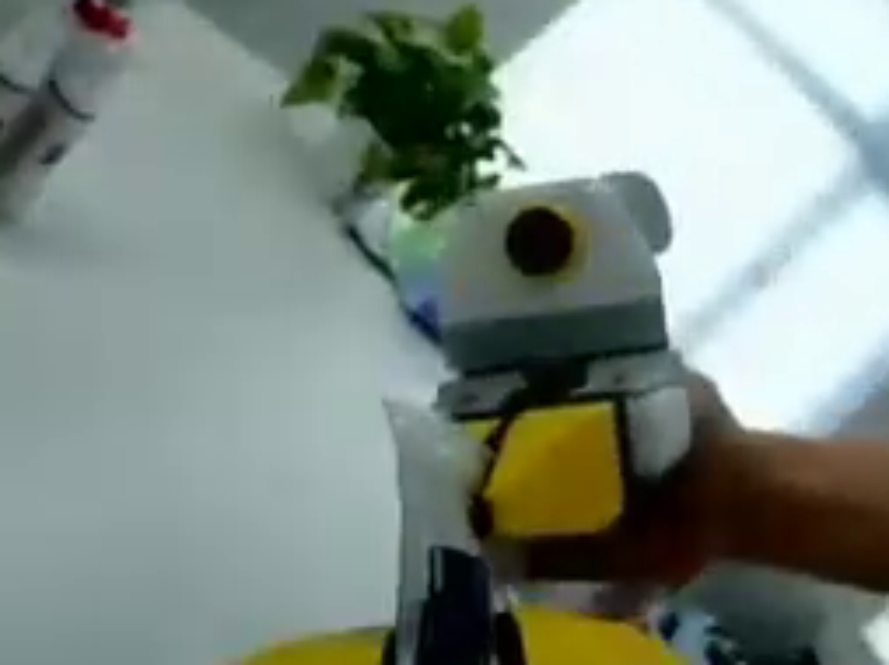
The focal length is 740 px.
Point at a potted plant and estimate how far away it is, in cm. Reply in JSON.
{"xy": [404, 75], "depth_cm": 109.7}
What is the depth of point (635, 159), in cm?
246.5
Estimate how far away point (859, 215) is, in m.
2.27
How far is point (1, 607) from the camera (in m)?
0.21
